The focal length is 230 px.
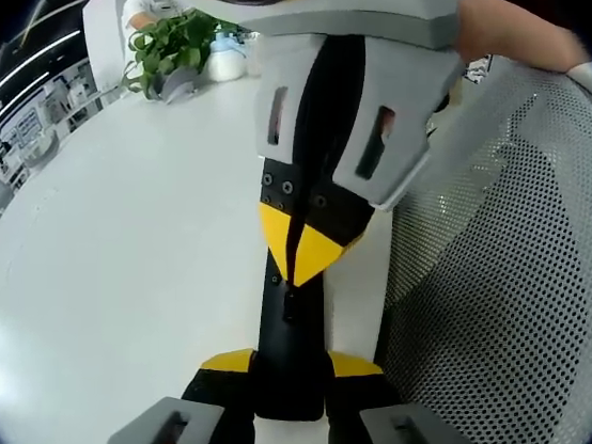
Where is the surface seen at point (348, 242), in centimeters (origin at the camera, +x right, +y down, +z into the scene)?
(2.4, 0.9, 10.0)

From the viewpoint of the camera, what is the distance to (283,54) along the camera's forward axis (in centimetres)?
7.8

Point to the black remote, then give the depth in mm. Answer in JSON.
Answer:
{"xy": [292, 349], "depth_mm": 104}

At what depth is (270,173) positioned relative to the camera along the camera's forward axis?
0.11 m

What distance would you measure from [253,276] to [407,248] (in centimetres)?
12.5

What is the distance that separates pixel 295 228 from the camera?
4.76 inches

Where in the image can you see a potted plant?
(169,45)

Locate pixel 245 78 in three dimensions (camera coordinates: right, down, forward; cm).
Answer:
(-14.1, -41.1, 53.6)

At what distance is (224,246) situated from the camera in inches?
6.88

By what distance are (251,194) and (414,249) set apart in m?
0.15

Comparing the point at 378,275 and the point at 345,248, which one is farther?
the point at 378,275

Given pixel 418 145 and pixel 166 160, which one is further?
pixel 166 160

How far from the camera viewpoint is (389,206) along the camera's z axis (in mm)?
85

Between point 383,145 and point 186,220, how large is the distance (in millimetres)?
180

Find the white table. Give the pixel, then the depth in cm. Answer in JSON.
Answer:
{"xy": [99, 274], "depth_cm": 15.1}

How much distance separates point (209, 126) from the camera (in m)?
0.32

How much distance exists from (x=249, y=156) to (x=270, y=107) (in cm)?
17.0

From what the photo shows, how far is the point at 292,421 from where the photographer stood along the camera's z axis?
90 mm

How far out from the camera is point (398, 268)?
0.16 meters

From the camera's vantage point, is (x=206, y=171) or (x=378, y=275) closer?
(x=378, y=275)
